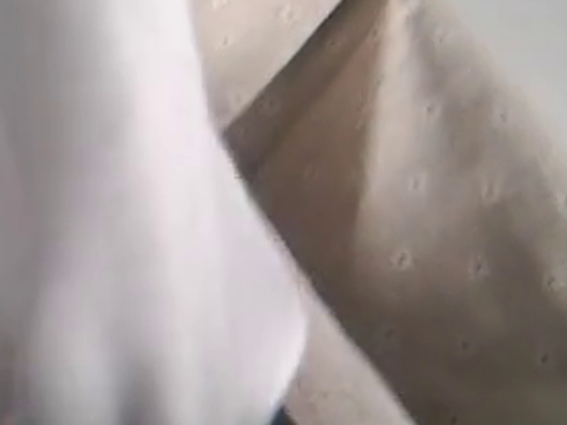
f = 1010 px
Operator: How far is the point at <339, 339> from me, looking through this camera (centimetres)? No need to be exact. Reply in plain English.
Robot: 27 cm from the camera.
Operator: Please estimate how far the point at <286, 116> lies from the point at <442, 95>. Give it in centimetres. No need to be exact. Reply in plain English.
Robot: Close to 8 cm.
Operator: Taking 91 cm as the threshold, is the point at <442, 95> beyond it from the camera?
Robot: Nope.
Operator: Roughly how far is the point at <397, 387> from the point at <399, 210> in the actual scene (centimetres)? No need to be exact. Reply in plain English.
Robot: About 8 cm apart.
Operator: the depth at the point at <253, 99> (centimetres)? No need to be exact. Reply in plain English.
Robot: Maybe 51 cm.
Operator: What distance separates the point at <339, 339> from the point at <253, 99> (centimetres)? No need to be exact. Reply in plain English.
Robot: It comes to 26 cm.
Operator: Tell me how far into the scene the point at <222, 97> sits, measured from the camera. Give it in centimetres. No need to be exact. Reply in plain English.
Robot: The camera is 50 cm from the point at <222, 97>.
